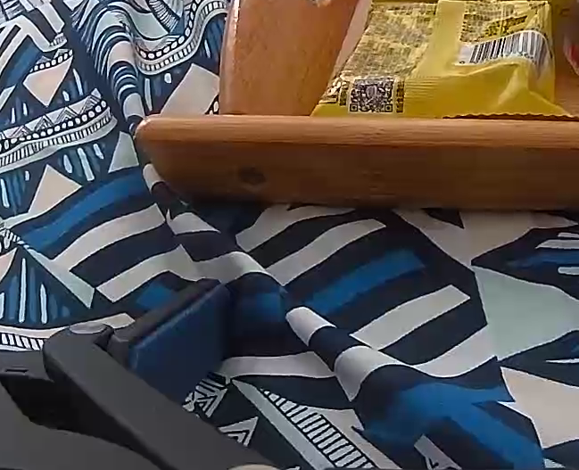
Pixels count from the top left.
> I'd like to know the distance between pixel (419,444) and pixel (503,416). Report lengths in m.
0.020 meters
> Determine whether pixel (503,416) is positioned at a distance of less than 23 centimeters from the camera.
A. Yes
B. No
A
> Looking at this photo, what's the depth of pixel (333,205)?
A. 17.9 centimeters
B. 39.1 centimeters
A
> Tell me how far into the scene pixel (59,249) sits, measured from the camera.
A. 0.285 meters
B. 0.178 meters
B
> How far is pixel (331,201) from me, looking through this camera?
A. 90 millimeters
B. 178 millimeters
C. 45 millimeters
B
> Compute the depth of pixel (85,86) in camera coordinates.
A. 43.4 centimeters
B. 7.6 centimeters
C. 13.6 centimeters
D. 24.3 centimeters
D
